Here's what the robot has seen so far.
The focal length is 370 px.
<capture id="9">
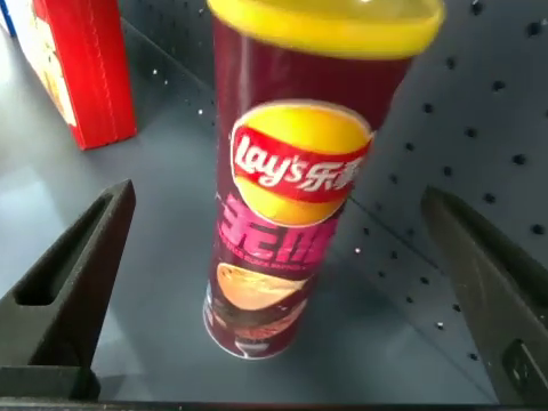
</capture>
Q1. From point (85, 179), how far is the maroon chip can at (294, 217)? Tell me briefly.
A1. ~271 mm

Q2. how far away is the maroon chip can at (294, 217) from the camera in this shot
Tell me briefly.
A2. Depth: 135 mm.

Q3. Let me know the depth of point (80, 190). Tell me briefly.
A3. Roughly 325 mm.

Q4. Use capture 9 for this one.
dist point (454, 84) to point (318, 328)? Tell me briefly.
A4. ~183 mm

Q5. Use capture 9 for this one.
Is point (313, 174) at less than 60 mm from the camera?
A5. no

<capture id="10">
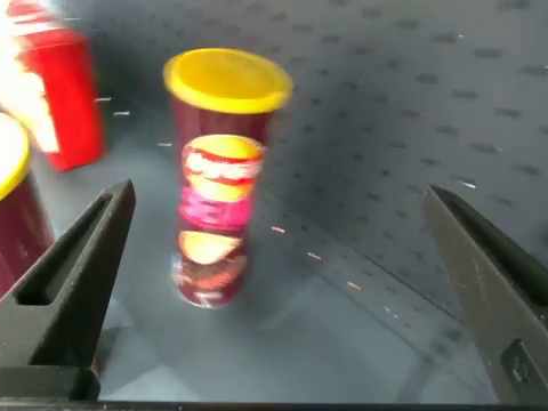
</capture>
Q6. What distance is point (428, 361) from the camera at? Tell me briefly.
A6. Roughly 325 mm from the viewpoint.

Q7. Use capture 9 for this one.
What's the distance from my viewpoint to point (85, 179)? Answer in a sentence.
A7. It's 334 mm away.

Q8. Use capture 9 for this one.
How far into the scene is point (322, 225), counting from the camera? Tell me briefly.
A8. 144 mm from the camera.

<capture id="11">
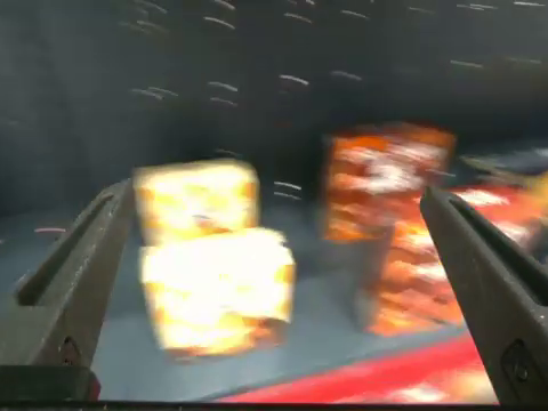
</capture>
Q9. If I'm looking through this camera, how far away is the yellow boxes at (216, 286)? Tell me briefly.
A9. 326 mm from the camera.

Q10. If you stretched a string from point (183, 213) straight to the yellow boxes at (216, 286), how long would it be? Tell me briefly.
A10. About 130 mm, straight-line.

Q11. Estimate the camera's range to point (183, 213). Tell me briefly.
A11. Estimated at 427 mm.

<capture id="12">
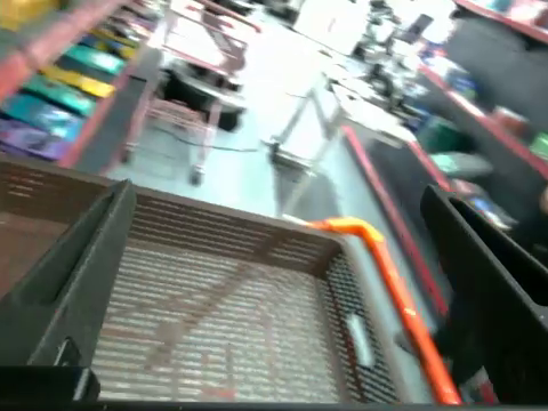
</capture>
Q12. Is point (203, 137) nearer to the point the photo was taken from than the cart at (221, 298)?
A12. no

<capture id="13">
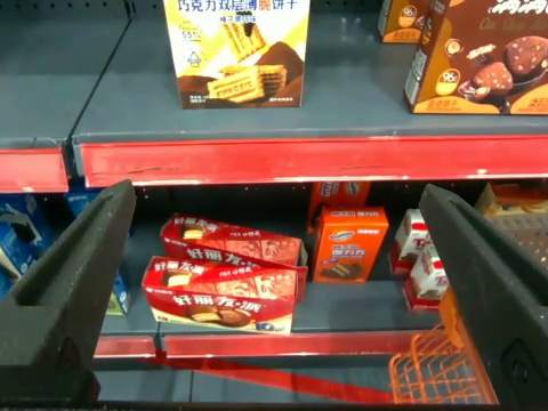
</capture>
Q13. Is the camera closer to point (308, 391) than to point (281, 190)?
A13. yes

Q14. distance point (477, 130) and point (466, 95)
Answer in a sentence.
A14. I'd say 35 mm.

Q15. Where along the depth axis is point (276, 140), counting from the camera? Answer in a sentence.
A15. That's 333 mm.

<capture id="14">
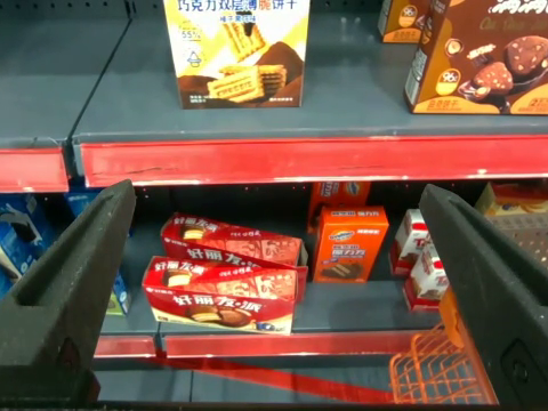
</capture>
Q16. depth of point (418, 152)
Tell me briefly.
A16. Depth: 360 mm.

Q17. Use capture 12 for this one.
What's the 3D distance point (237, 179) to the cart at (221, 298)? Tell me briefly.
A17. Roughly 1726 mm.

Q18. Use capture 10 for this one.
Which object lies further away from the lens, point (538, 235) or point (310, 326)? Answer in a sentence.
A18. It would be point (310, 326).

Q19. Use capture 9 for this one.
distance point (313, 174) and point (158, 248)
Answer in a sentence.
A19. They're about 225 mm apart.

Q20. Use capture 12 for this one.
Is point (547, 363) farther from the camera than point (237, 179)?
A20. no

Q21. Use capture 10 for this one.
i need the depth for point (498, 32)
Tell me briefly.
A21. 202 mm from the camera.

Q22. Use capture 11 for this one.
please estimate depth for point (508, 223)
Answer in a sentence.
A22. The depth is 346 mm.

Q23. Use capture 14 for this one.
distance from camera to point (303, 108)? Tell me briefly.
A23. Roughly 365 mm.

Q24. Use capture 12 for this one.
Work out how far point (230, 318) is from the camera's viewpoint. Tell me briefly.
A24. Close to 500 mm.

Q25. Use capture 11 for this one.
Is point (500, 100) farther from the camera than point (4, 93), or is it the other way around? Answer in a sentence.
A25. The more distant is point (500, 100).

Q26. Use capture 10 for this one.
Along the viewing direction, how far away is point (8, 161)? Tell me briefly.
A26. Approximately 153 mm.

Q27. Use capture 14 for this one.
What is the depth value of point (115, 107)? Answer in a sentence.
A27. I'd estimate 357 mm.

